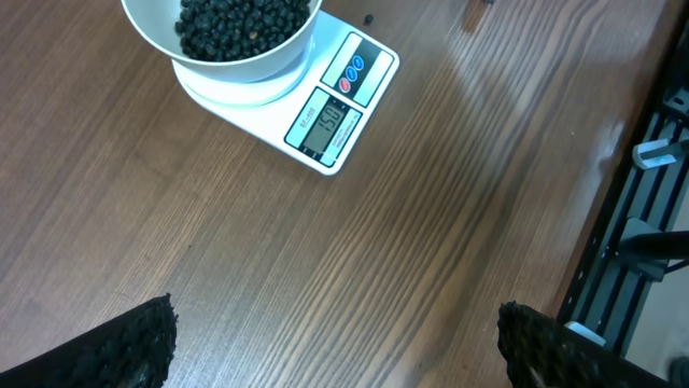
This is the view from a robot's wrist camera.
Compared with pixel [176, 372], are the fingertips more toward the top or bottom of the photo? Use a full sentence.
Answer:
The fingertips are closer to the top edge than pixel [176, 372].
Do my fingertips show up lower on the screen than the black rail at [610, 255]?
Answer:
Yes.
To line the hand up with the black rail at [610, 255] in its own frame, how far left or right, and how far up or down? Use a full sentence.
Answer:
Aligning the claw with the black rail at [610, 255] in the gripper's frame takes 26.4 centimetres to the right and 13.3 centimetres down.
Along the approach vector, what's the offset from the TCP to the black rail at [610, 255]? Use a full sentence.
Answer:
The fingertips would come level with the black rail at [610, 255] after a forward move of 21.2 centimetres.
